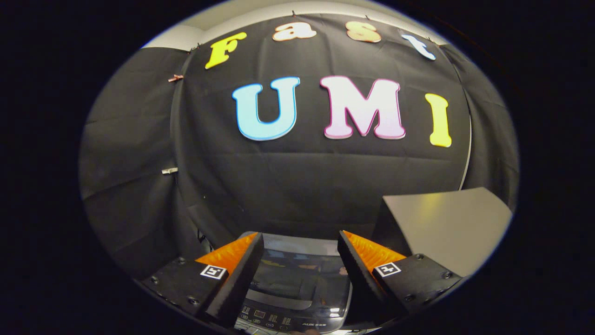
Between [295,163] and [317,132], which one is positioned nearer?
[317,132]

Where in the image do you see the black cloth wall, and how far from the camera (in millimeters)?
(297, 185), 665 millimeters

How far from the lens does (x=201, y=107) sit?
2.038 ft

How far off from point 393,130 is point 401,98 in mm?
175

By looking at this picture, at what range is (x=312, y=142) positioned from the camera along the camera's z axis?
59.5 cm

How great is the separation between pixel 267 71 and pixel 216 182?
2.304ft

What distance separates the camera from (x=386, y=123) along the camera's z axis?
20.21 inches

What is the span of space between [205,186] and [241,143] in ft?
1.322

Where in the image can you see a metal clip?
[169,170]

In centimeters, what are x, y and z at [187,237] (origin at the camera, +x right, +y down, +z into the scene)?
(-76.6, 49.1, 71.8)

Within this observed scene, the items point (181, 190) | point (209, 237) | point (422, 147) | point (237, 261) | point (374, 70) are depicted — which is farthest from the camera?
point (209, 237)

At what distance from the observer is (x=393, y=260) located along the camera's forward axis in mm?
76

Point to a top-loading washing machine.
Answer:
[297,284]

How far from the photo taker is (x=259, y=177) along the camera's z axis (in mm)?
686

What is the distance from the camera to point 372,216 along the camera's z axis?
646 millimetres

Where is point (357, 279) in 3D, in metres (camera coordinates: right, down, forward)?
(0.040, 0.086, 0.077)

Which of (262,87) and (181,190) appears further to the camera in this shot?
(181,190)

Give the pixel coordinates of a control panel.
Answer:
(274, 320)

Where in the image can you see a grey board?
(446, 224)

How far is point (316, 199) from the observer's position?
2.196 ft

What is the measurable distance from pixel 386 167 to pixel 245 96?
2.336 feet

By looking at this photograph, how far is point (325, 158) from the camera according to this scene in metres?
0.606
